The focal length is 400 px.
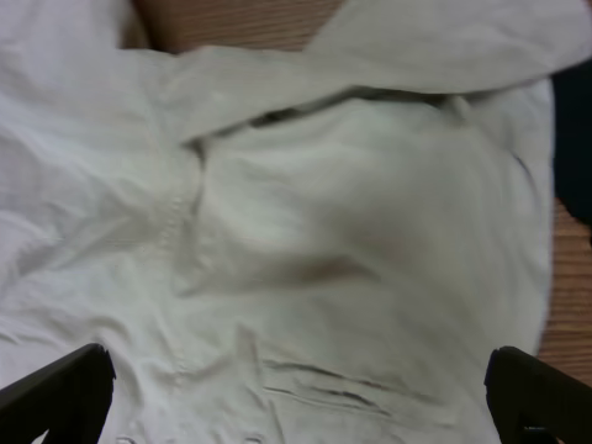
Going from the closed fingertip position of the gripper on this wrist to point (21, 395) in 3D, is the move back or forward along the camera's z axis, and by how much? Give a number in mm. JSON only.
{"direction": "back", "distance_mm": 28}

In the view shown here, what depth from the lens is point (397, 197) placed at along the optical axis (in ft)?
0.881

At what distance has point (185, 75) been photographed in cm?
27.6

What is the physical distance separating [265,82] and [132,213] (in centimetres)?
13.7

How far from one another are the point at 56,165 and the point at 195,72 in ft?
0.432

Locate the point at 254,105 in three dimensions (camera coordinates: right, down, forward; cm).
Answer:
(-2.8, -7.8, 26.8)

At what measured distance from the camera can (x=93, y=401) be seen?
88 millimetres

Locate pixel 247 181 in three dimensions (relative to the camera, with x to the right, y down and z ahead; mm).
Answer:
(-34, -28, 280)

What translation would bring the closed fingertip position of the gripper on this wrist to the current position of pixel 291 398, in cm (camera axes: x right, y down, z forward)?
(-0.3, 9.0, 18.5)

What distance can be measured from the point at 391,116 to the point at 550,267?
150 mm

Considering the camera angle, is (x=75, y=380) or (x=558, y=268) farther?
(x=558, y=268)

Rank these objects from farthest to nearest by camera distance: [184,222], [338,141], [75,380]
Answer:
[184,222]
[338,141]
[75,380]

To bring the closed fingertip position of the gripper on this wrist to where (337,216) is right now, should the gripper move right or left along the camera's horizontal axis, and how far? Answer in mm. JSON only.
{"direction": "right", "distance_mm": 28}

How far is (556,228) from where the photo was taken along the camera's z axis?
0.880 feet

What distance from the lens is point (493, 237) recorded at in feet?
0.869

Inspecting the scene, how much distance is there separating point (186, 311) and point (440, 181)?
20.1 cm

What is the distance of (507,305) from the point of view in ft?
0.881

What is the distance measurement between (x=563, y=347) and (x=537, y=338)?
23mm

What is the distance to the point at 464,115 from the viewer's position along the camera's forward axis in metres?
0.263

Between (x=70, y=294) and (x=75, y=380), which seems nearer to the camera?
(x=75, y=380)

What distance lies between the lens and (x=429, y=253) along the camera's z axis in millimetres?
270

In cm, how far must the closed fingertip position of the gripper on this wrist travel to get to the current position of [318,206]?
18.6

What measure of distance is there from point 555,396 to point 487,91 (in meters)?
0.240

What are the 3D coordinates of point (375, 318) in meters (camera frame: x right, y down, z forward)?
(0.055, 0.067, 0.277)

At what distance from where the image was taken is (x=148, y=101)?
286 millimetres

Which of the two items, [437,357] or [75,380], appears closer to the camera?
[75,380]

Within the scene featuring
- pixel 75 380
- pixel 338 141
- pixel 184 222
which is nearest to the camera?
pixel 75 380
